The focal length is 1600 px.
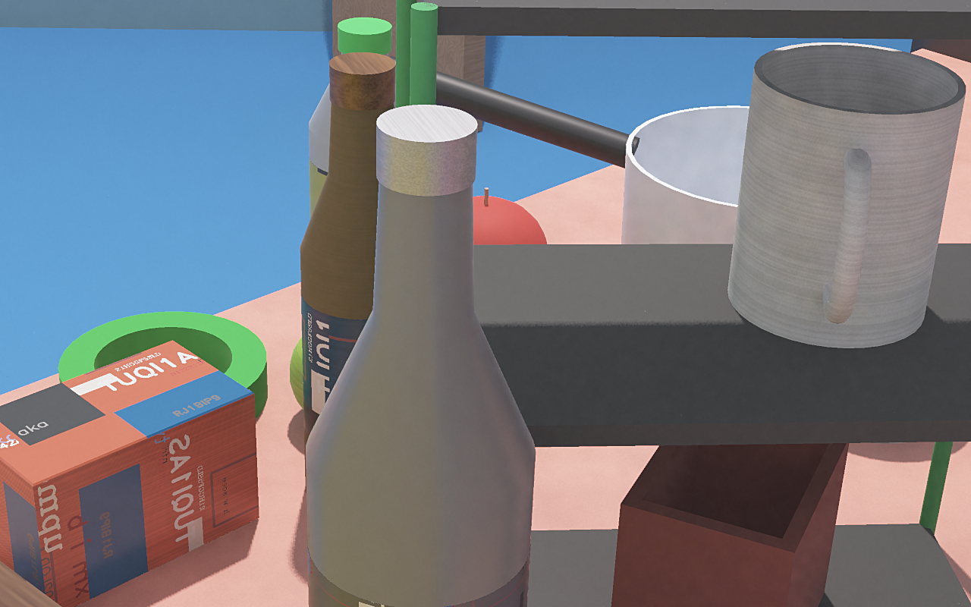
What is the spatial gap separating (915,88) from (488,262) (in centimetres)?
19.3

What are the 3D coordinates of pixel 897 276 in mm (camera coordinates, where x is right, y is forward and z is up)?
(162, 630, 11)

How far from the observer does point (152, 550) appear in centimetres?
76.1

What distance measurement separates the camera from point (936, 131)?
0.61 meters

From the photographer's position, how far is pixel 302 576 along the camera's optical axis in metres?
0.77

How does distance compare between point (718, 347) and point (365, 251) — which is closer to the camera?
point (718, 347)

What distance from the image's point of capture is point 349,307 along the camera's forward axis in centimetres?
75.1

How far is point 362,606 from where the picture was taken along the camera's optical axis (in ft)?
1.70

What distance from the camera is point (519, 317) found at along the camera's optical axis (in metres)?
0.65

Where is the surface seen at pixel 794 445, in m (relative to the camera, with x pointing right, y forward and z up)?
(0.139, 0.719, -0.064)

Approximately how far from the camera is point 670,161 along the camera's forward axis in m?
1.08

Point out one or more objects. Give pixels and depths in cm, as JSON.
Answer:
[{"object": "mug", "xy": [834, 170], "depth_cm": 60.7}, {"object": "bin", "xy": [721, 552], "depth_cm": 64.9}]

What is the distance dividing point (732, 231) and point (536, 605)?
297 millimetres

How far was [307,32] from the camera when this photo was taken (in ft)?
11.09

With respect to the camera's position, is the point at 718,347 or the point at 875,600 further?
the point at 875,600

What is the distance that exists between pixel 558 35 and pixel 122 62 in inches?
109.96

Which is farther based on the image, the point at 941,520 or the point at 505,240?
the point at 505,240

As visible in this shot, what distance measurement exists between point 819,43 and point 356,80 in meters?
0.20
